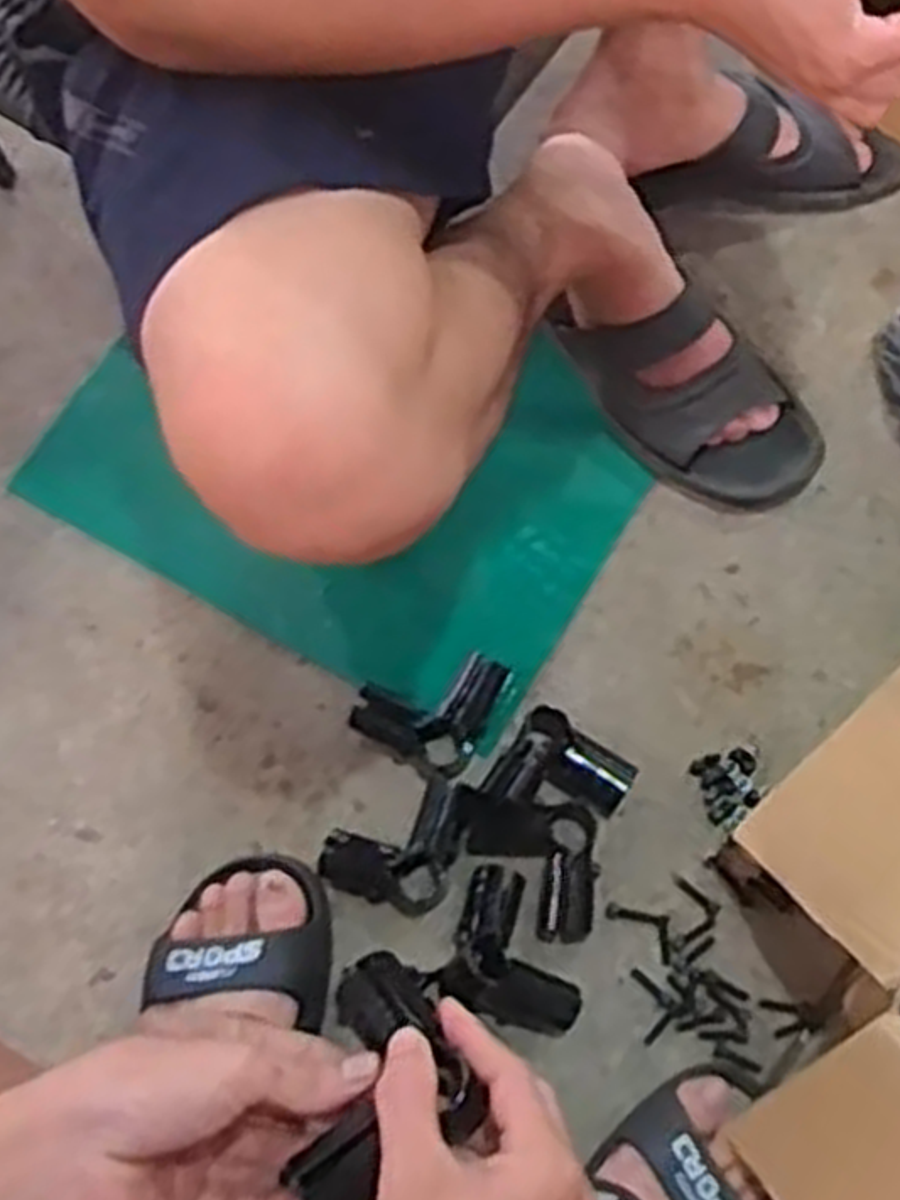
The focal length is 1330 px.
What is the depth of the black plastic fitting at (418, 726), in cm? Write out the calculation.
Opposite edges: (484, 656), (423, 777)
Physical size ≈ 9.1 cm
Size in the image = √((484 - 423)² + (777 - 656)²) = 136 px
Distance = focal length · physical size / size in the image = 1330 · 9.1 / 136 = 89.0 cm
